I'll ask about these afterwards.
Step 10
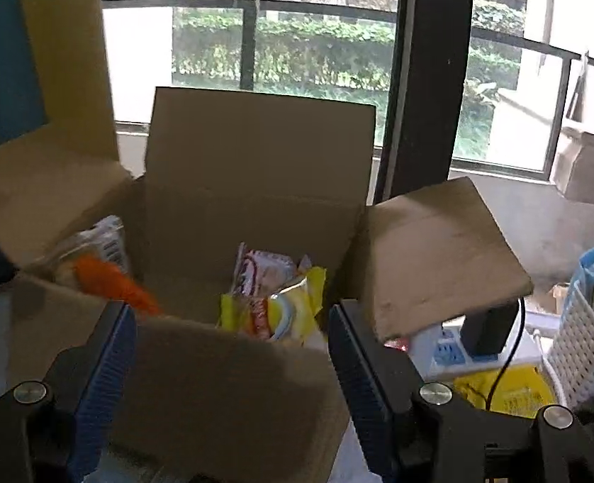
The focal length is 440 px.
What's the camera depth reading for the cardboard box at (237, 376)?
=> The cardboard box at (237, 376) is at a depth of 27.5 centimetres.
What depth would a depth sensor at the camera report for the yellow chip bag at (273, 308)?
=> The yellow chip bag at (273, 308) has a depth from the camera of 36.1 centimetres.
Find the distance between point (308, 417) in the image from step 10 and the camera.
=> Point (308, 417) in the image from step 10 appears at a camera distance of 27.4 centimetres.
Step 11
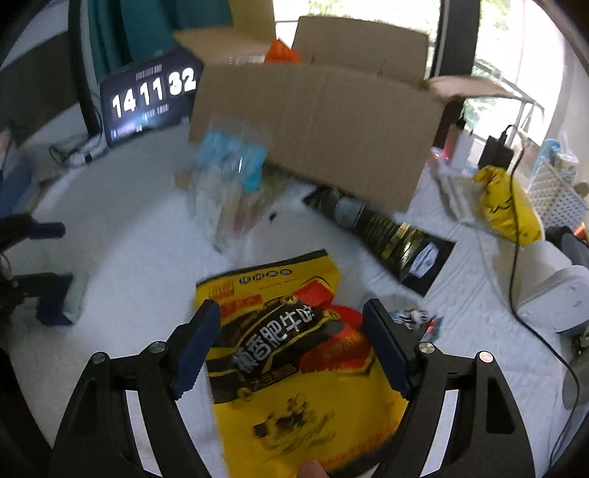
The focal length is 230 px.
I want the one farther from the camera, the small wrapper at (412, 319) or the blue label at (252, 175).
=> In terms of distance to the camera, between the small wrapper at (412, 319) and the blue label at (252, 175) the larger belongs to the blue label.
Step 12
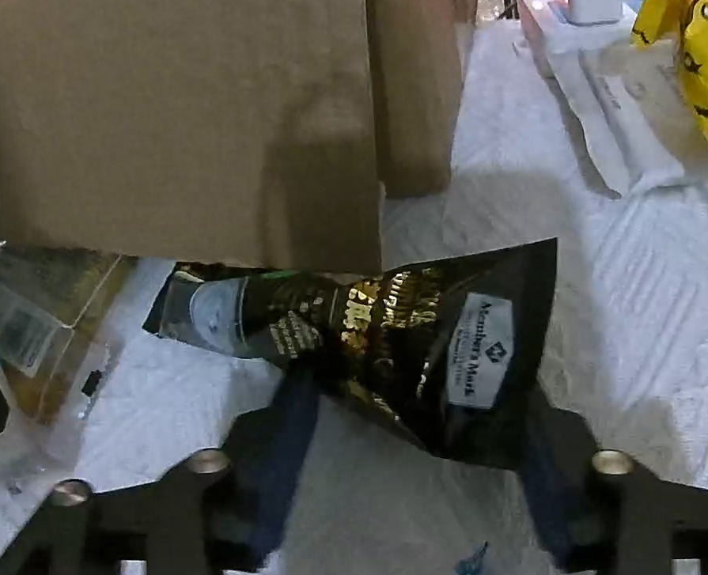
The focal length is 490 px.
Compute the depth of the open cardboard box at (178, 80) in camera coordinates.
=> The distance between the lens and the open cardboard box at (178, 80) is 12.1 centimetres.
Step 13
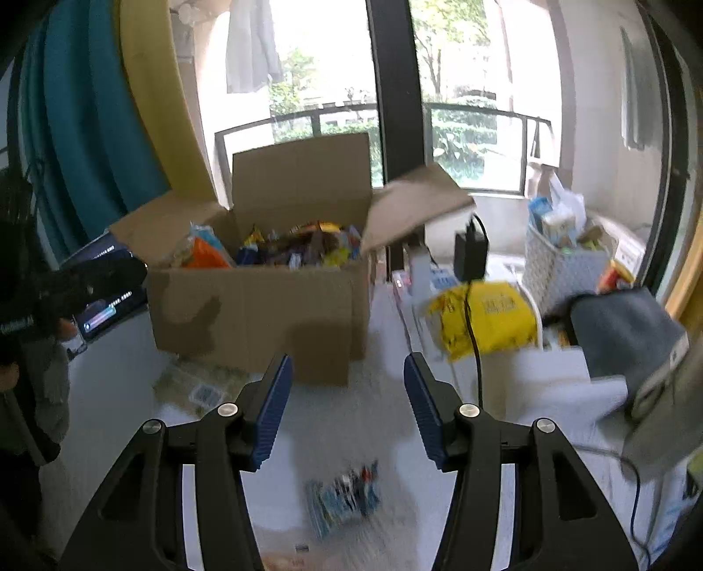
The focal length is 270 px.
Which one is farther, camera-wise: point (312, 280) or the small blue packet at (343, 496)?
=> Of point (312, 280) and the small blue packet at (343, 496), the one with the larger depth is point (312, 280).
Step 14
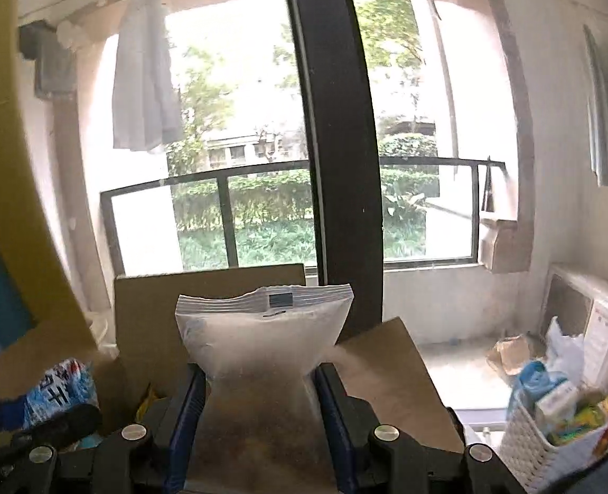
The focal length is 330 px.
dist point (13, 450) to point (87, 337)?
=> The 3D distance between point (13, 450) and point (87, 337) comes to 33.7 centimetres.
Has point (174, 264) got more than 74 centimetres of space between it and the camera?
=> Yes
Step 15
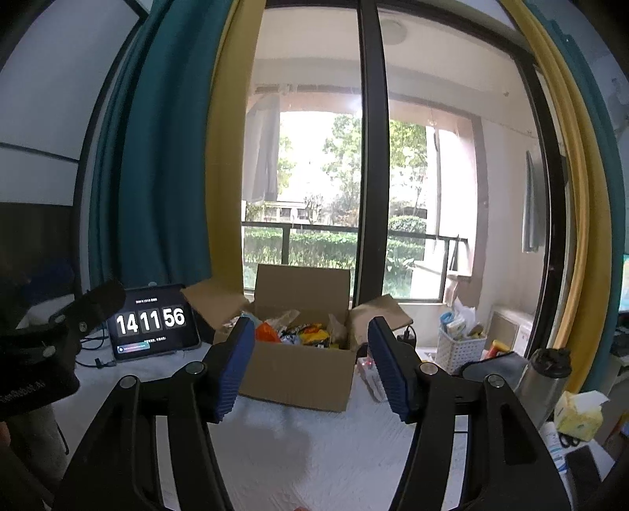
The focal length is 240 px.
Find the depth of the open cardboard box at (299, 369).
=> The distance between the lens and the open cardboard box at (299, 369) is 39.1 centimetres.
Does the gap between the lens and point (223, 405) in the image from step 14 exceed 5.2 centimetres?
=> Yes
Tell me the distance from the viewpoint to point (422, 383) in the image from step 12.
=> Relative to the camera, point (422, 383) in the image from step 12 sits at a depth of 10.2 centimetres.
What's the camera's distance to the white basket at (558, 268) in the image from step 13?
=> In camera coordinates, the white basket at (558, 268) in the image from step 13 has a depth of 25.0 centimetres.
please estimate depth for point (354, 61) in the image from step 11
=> The z-distance from the camera to point (354, 61) in the image from step 11 is 31.1 centimetres.
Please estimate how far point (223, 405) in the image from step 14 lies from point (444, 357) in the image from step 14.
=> The real-world distance between point (223, 405) in the image from step 14 and point (444, 357) in the image from step 14 is approximately 197.0 centimetres.
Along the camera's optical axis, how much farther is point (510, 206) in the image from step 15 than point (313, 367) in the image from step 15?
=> With point (313, 367) in the image from step 15 set to zero depth, point (510, 206) in the image from step 15 sits at 116.5 centimetres.
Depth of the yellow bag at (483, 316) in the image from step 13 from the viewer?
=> The range from the camera to the yellow bag at (483, 316) in the image from step 13 is 24.4 centimetres.
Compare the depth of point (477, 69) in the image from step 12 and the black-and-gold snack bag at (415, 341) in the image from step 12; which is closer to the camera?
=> Between the black-and-gold snack bag at (415, 341) in the image from step 12 and point (477, 69) in the image from step 12, the nearer to the camera turns out to be the black-and-gold snack bag at (415, 341) in the image from step 12.
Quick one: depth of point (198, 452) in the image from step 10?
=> Measured from the camera, point (198, 452) in the image from step 10 is 28.1 centimetres away.
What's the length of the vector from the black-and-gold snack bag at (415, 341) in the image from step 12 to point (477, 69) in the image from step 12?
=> A straight line from the black-and-gold snack bag at (415, 341) in the image from step 12 to point (477, 69) in the image from step 12 would be 18.2 centimetres long.
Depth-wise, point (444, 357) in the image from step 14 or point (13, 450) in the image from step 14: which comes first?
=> Of point (444, 357) in the image from step 14 and point (13, 450) in the image from step 14, the lower depth value goes to point (13, 450) in the image from step 14.
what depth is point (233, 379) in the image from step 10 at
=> In camera coordinates, point (233, 379) in the image from step 10 has a depth of 27.5 centimetres.
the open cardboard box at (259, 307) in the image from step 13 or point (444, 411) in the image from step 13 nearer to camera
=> For the open cardboard box at (259, 307) in the image from step 13 versus point (444, 411) in the image from step 13, closer to the camera is point (444, 411) in the image from step 13.
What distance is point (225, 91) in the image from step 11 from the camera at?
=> From where the picture was taken, point (225, 91) in the image from step 11 is about 20.5 centimetres away.
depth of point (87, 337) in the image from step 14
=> Point (87, 337) in the image from step 14 appears at a camera distance of 35.8 centimetres.
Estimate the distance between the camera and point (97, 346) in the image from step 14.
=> From the lens, point (97, 346) in the image from step 14 is about 37.0 centimetres away.
